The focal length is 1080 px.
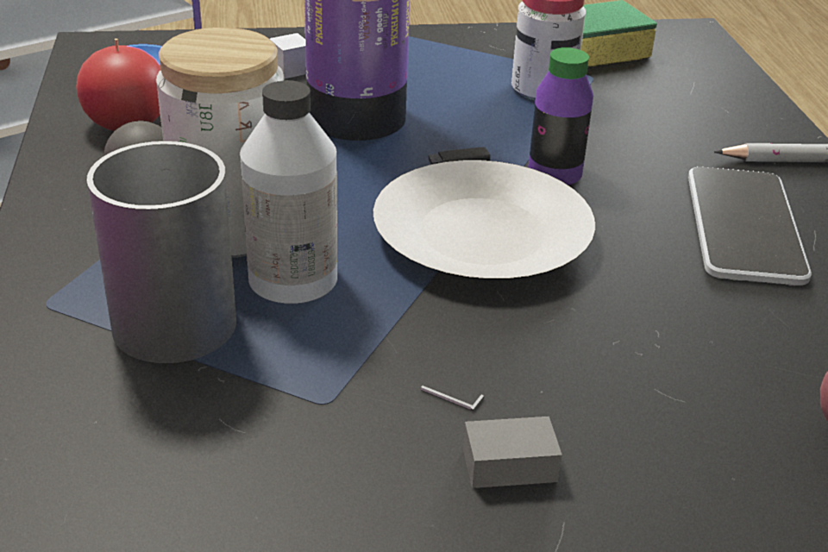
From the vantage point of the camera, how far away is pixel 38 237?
79.2 centimetres

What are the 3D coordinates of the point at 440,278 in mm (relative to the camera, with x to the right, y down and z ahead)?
(19, 2, 767)

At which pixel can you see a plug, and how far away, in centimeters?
(460,155), 89.6 centimeters

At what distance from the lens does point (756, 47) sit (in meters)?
2.986

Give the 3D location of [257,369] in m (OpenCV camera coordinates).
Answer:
(-0.098, 0.059, 0.677)

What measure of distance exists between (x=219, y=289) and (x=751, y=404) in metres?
0.338

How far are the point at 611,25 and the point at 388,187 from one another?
0.364 metres

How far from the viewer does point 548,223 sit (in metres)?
0.818

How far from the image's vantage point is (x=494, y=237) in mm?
804

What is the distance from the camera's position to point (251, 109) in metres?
0.712

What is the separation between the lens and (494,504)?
1.944 feet

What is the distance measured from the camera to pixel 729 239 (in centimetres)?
80.7

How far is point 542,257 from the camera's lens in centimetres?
77.2

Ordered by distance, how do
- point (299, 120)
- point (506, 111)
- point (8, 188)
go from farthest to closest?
point (506, 111)
point (8, 188)
point (299, 120)

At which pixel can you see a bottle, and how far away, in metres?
[290,199], 0.688 metres

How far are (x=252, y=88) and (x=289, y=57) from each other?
1.049 ft

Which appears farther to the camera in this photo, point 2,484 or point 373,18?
point 373,18

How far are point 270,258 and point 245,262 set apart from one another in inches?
2.45

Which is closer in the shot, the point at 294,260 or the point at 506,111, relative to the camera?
the point at 294,260
